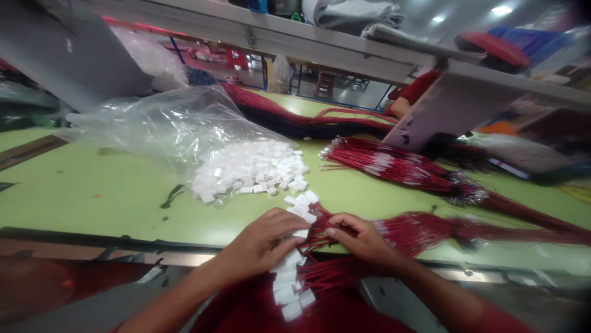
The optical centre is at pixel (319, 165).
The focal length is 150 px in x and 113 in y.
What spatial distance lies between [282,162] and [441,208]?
502 millimetres

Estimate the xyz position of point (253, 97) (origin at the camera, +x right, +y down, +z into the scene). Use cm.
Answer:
(-32.8, -45.2, 72.9)

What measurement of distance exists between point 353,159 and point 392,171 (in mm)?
125

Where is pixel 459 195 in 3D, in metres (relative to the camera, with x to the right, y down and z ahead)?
(0.390, 0.108, 0.411)

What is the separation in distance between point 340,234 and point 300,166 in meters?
0.260

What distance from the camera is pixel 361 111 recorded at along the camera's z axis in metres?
0.855

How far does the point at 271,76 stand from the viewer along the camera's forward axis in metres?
1.773

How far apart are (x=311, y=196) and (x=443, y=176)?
1.560 feet

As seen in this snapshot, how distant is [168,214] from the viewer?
11.85 inches

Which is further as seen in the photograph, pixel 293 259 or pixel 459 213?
pixel 459 213

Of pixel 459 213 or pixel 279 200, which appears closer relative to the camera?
pixel 279 200

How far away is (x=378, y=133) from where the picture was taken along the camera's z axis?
683mm

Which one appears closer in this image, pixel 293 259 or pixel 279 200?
pixel 293 259

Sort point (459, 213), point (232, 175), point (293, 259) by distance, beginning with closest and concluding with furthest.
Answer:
point (293, 259) < point (232, 175) < point (459, 213)

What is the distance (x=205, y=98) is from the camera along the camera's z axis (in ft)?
1.247

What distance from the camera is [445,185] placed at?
41.2 cm

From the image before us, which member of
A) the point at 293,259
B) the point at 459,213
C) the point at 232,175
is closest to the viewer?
the point at 293,259

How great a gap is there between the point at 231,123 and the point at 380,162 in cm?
44.5

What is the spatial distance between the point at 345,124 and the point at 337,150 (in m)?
0.248

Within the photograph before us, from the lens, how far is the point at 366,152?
51.9 cm

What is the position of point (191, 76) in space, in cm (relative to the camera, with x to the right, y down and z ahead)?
(-61.8, -57.8, 71.1)

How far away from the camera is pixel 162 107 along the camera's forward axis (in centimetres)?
30.4

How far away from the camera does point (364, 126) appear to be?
0.688 m
